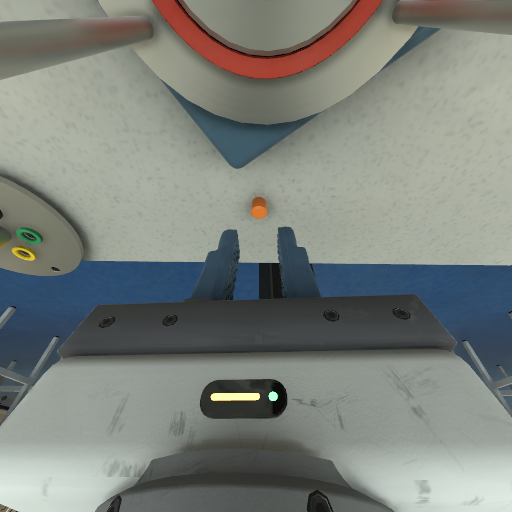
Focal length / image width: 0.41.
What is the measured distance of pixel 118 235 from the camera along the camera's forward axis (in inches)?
10.78

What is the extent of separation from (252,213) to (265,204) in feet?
0.05

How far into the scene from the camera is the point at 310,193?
23.0 cm

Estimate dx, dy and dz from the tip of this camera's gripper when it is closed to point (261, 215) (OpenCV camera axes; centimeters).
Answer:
(0.4, -2.9, 6.5)

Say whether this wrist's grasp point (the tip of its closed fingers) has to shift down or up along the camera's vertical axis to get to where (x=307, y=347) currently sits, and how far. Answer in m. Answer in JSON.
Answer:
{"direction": "down", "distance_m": 0.036}

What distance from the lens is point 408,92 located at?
0.552ft

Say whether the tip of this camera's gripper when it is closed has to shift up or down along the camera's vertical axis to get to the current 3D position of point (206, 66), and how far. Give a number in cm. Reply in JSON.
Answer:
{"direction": "up", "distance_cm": 8.5}

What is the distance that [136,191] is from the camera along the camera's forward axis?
0.23m

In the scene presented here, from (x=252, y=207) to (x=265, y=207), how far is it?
0.042ft

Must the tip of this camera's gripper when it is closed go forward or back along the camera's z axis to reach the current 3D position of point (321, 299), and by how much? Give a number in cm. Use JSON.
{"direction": "back", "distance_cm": 8.8}

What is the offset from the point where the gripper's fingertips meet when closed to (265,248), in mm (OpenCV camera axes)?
(10, 2, 125)

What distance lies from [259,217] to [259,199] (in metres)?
0.02

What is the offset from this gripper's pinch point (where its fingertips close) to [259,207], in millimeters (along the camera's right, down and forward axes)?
(2, -36, 59)

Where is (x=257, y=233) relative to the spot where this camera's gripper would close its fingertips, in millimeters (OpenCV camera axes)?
(0, -16, 107)

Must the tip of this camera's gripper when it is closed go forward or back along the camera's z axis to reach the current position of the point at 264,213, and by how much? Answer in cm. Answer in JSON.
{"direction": "forward", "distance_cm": 6.3}

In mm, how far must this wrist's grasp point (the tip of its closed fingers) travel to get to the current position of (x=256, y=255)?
135

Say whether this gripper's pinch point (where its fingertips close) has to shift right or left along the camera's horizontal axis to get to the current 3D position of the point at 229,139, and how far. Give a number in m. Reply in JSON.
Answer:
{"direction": "left", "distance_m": 0.019}

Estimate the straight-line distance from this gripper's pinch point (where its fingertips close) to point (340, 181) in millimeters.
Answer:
116

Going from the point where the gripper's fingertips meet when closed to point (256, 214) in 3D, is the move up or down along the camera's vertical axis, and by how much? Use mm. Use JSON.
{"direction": "up", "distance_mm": 30}

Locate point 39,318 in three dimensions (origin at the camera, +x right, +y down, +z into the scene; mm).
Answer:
(-1999, 577, 2109)
